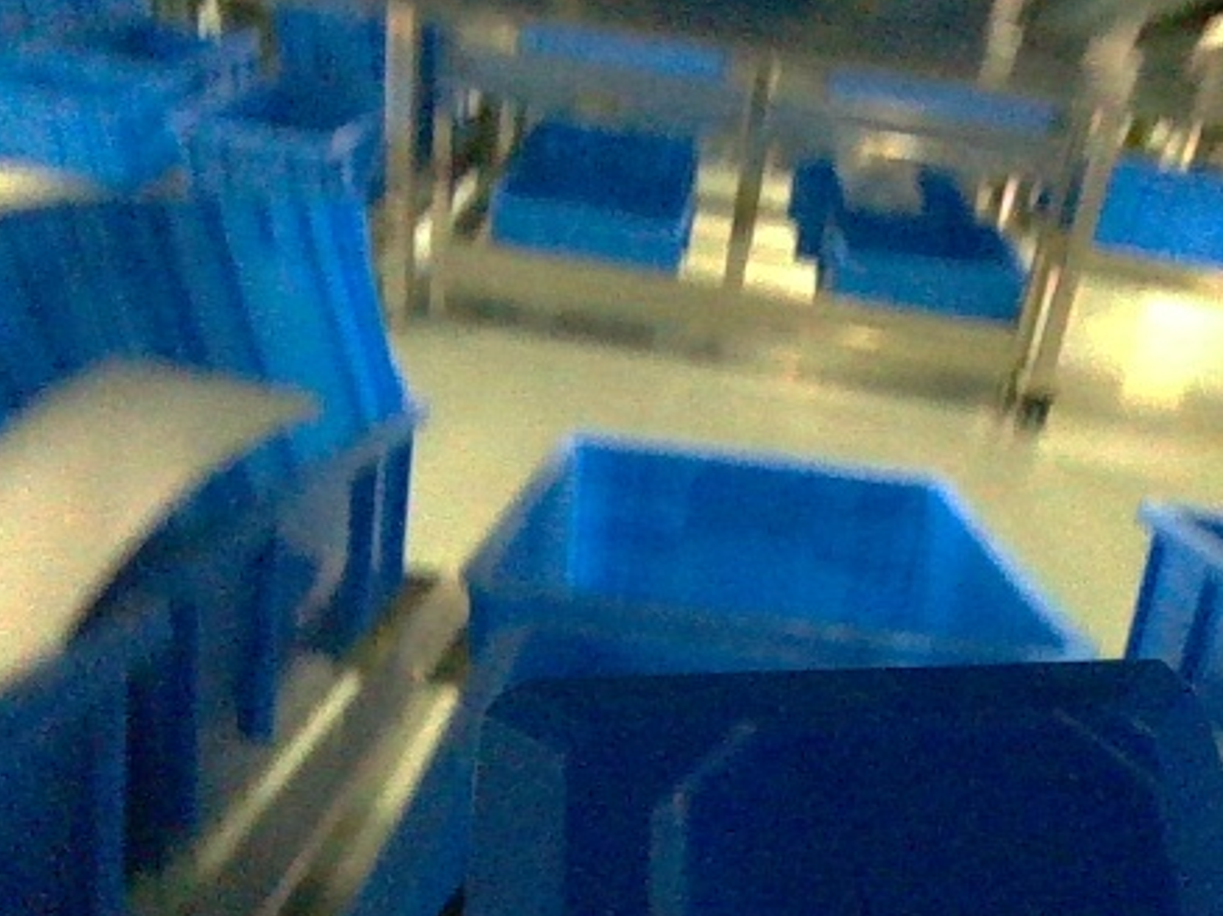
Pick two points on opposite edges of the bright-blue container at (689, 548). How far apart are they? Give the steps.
Real size ≈ 32.2 cm
Edges: (488, 541), (1010, 560)
Apparent size = sqrt((1010 - 488)^2 + (560 - 541)^2) = 522 px
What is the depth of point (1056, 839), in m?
0.06
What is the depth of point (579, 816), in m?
0.06
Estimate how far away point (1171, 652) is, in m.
0.87
